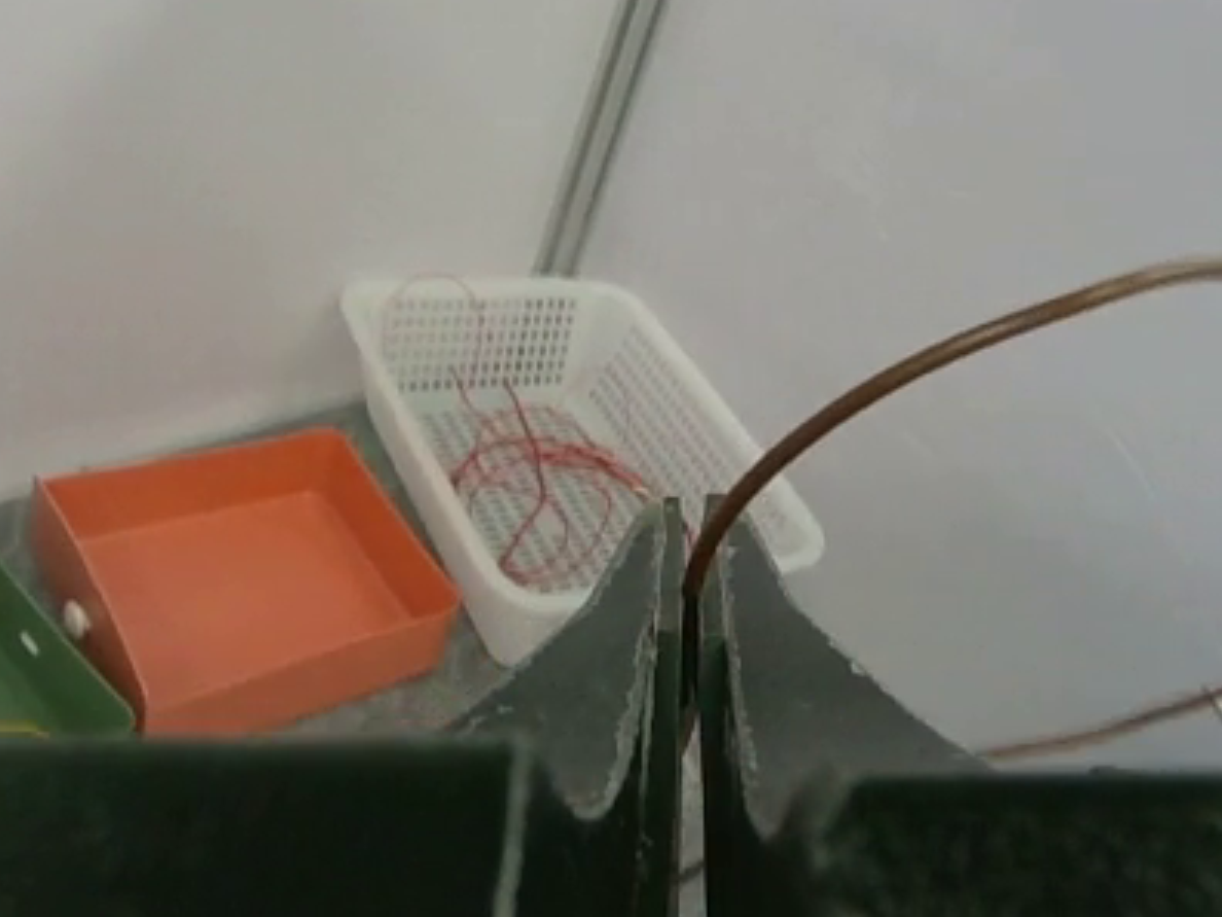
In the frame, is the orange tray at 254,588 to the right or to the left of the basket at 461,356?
Left.
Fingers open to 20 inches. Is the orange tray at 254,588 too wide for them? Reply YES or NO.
NO.
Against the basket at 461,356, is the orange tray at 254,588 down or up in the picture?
Down.
